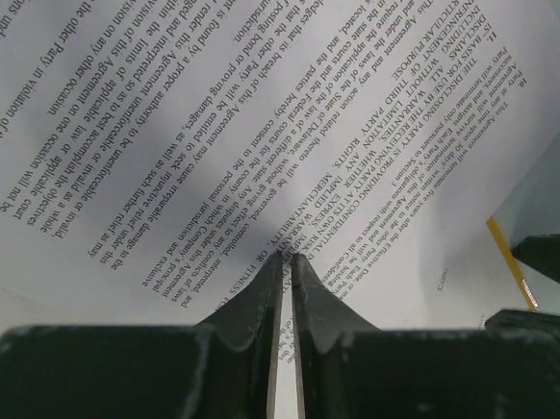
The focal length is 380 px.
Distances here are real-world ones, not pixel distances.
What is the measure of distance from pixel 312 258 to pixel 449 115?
0.079m

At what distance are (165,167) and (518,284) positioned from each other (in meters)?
0.179

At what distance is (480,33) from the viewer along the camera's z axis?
142mm

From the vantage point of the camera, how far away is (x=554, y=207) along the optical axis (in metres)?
0.177

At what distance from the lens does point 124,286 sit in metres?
0.135

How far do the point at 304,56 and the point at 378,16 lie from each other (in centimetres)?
3.0

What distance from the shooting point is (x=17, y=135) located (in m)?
0.115

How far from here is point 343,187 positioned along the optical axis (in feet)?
0.471

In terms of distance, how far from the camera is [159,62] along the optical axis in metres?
0.119

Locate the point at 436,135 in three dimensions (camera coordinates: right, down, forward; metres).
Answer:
(0.062, -0.029, 0.147)

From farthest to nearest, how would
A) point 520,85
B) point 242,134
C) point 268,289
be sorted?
point 520,85, point 242,134, point 268,289

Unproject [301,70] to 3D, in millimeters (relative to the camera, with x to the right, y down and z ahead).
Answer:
(7, -48, 130)

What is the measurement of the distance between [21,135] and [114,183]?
30mm

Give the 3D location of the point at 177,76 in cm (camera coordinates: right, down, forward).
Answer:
(-3.3, -4.3, 12.2)

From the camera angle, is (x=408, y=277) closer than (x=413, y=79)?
No

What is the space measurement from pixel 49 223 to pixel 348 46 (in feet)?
0.388

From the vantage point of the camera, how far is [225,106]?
0.419 ft

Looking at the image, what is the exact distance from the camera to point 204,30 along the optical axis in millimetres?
120

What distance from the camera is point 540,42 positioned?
14.9 centimetres

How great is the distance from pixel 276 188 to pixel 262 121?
0.080 ft

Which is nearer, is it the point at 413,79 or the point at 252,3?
the point at 252,3

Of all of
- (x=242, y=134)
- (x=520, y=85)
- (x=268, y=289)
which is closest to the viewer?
(x=268, y=289)

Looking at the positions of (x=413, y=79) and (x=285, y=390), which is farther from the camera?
(x=285, y=390)
